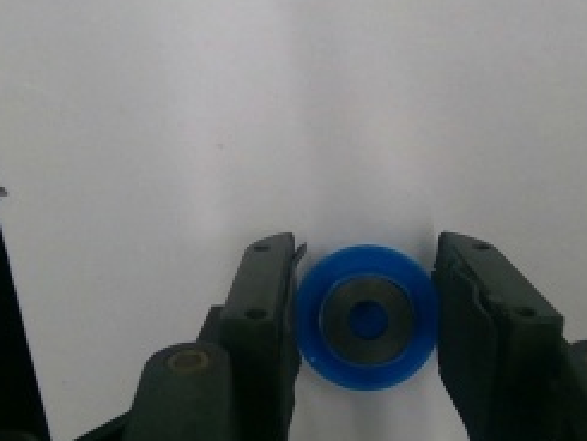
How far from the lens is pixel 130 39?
110 millimetres

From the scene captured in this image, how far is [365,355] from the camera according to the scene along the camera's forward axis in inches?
3.49

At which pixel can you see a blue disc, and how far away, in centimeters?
[365, 319], 8.9 centimeters

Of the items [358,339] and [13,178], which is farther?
[13,178]

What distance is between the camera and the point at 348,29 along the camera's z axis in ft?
0.353

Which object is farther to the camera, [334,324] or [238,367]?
[334,324]

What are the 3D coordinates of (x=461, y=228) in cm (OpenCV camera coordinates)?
(3.6, 0.2, 10.8)

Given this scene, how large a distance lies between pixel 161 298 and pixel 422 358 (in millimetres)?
56

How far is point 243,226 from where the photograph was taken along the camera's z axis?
0.363 feet

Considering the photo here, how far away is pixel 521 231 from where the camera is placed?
0.108 metres

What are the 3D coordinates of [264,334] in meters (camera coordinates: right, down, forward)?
(-0.004, 0.015, 0.067)

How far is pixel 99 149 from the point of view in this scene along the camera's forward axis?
111 millimetres

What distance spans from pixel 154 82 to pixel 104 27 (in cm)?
1.5

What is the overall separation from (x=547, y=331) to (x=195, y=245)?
7.2cm

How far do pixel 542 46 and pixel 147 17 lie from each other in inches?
3.20

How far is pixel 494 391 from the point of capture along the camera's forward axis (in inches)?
2.64

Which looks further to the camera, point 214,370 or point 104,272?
point 104,272

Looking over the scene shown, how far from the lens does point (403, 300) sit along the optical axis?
0.087 metres
